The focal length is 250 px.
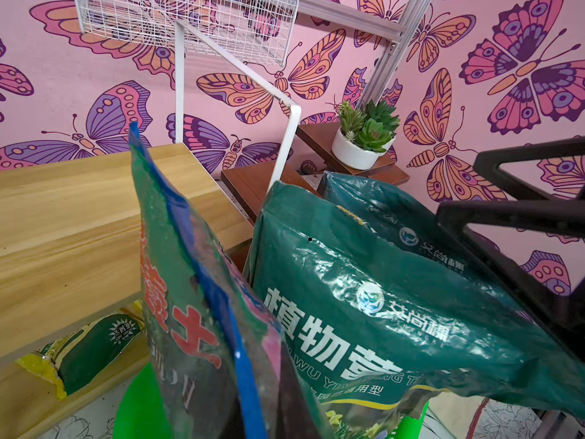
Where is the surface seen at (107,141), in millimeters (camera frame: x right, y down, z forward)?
(-383, -150, 472)

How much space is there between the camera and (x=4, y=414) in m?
0.241

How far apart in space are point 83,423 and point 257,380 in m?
0.387

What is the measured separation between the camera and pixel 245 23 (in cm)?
46.6

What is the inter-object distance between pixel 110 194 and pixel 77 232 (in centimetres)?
5.5

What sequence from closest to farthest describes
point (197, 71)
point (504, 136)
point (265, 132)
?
point (197, 71) < point (504, 136) < point (265, 132)

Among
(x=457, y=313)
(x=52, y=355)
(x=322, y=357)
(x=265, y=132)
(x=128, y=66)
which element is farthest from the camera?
(x=265, y=132)

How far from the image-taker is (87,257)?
0.208m

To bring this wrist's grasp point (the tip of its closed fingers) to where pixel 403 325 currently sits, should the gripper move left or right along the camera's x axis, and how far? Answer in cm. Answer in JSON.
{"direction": "right", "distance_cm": 7.7}

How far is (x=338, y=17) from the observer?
525 mm

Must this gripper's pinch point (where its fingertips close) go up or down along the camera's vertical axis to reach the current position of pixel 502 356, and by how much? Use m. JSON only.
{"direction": "down", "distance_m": 0.029}

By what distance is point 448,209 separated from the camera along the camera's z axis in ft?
0.429

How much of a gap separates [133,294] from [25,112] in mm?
442

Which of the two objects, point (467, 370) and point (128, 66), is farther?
point (128, 66)

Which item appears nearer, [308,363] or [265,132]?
[308,363]

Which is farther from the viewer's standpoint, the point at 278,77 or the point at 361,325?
the point at 278,77

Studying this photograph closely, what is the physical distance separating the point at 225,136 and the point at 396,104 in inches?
18.74

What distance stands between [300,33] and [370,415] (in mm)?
626

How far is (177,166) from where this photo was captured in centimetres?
32.3

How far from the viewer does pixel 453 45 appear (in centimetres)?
58.1

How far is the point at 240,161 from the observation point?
676 millimetres

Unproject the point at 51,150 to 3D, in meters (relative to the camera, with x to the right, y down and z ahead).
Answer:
(-0.470, -0.126, 0.435)

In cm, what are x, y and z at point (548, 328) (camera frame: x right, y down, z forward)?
(10.6, 4.2, 11.4)

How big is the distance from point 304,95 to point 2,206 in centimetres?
60.6

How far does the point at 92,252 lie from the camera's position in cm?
21.2

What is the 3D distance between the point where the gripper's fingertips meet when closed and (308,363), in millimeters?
113

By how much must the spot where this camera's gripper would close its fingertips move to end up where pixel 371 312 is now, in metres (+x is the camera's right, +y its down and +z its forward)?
(0.058, 0.006, 0.068)
